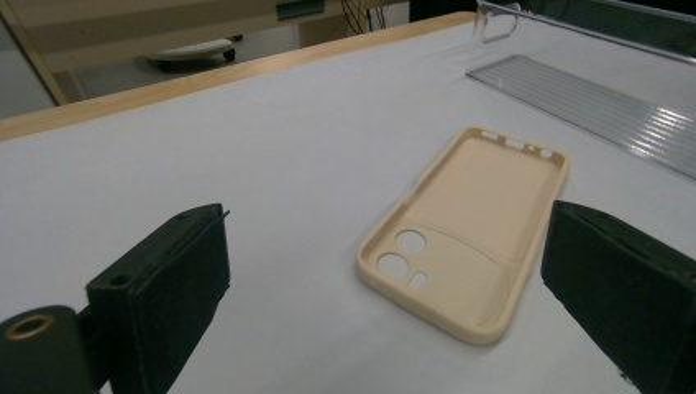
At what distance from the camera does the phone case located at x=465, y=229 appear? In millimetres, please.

215

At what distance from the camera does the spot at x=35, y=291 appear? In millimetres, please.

186

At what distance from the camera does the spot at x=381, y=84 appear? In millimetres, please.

364

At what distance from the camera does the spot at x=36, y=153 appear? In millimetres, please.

279

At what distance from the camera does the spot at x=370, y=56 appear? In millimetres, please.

418

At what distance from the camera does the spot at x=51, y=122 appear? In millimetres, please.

351

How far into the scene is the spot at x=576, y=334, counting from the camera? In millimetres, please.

165

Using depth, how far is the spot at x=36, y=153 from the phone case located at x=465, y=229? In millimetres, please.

328

